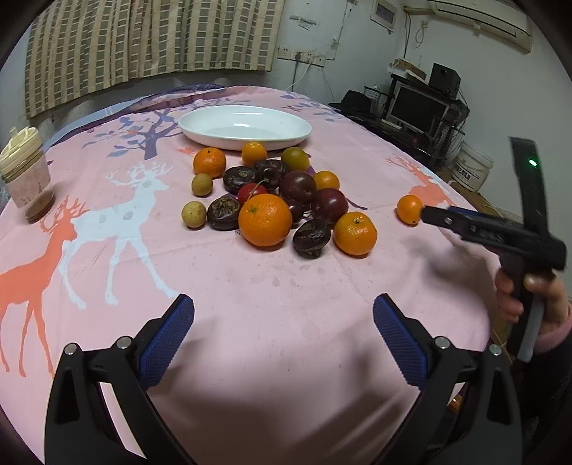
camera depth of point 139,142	32 cm
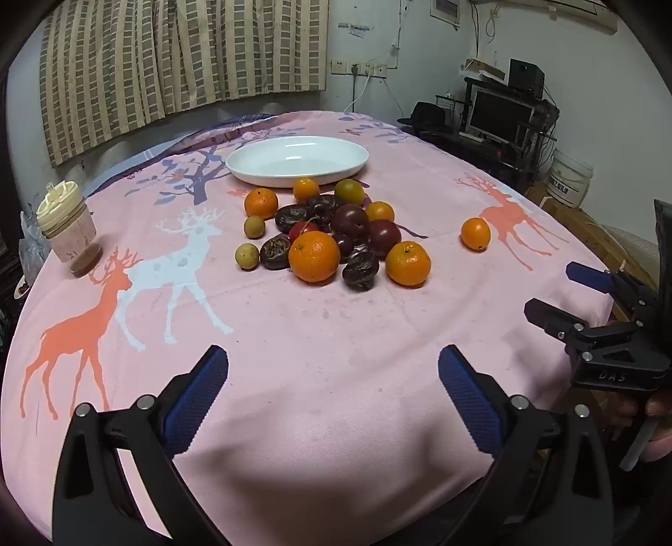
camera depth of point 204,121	96 cm
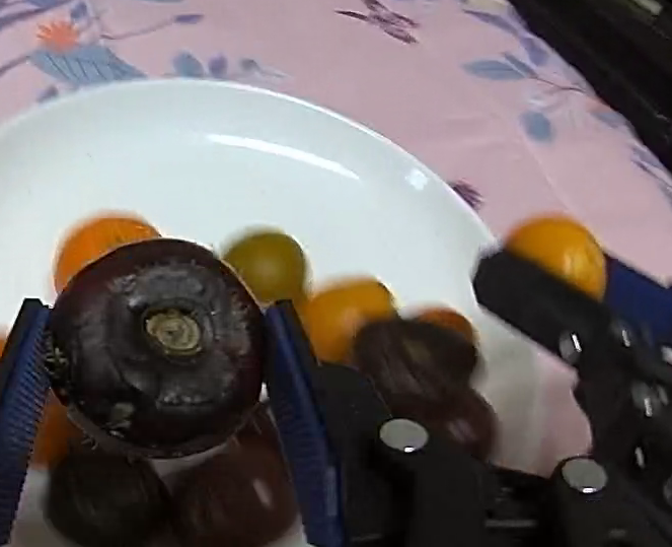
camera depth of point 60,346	10 cm
